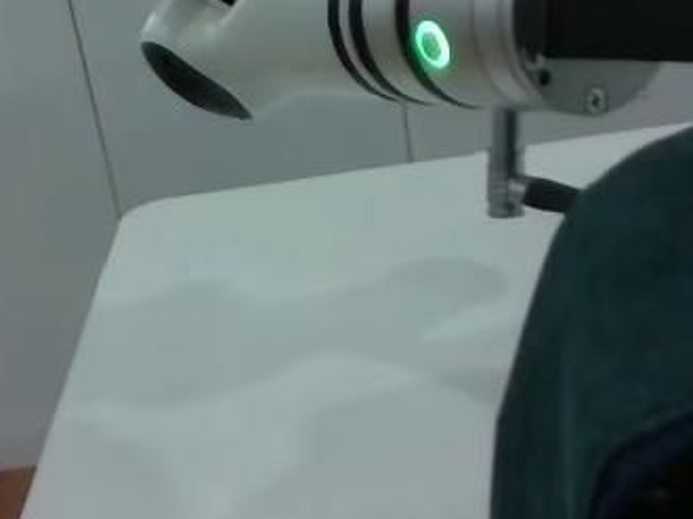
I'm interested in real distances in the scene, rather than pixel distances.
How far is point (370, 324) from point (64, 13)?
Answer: 2.8 ft
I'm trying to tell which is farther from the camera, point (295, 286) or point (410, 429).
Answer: point (295, 286)
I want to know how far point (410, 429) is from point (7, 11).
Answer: 3.2 ft
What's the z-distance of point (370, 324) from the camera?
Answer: 1.9 ft
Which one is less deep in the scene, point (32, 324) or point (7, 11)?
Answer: point (7, 11)
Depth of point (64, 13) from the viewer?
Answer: 4.4 ft
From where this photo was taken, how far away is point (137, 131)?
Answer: 4.6 ft
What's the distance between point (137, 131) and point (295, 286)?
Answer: 2.6 ft
